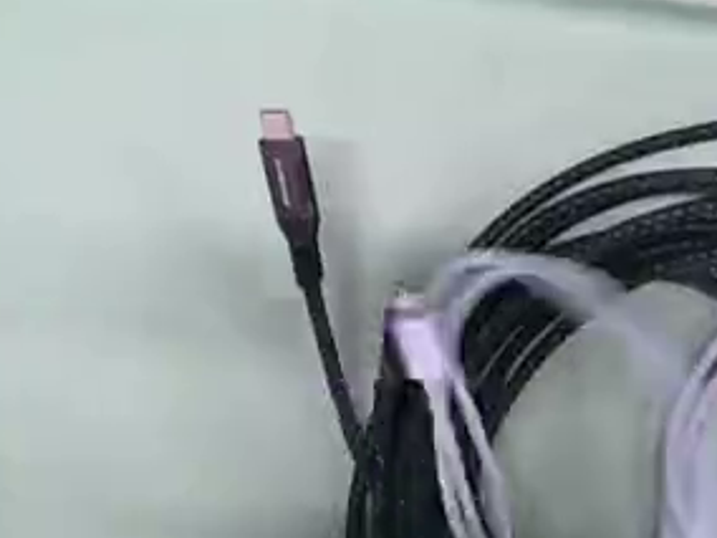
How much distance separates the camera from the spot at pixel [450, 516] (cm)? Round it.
About 26 cm.
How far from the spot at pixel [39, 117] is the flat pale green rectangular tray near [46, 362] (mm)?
About 69 mm.
